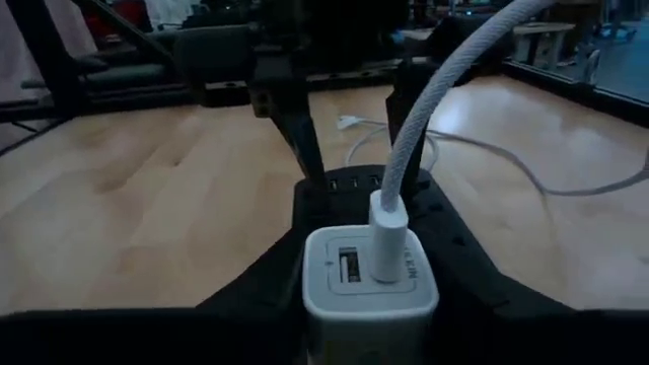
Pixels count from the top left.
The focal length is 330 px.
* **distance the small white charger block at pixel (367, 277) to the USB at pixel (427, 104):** 4.3 centimetres.
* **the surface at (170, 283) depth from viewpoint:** 19.3 centimetres.
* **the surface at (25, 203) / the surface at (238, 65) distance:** 27.1 centimetres.
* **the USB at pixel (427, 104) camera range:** 7.6 centimetres.
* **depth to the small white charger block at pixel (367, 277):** 7.7 centimetres.
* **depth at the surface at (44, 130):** 47.6 centimetres.
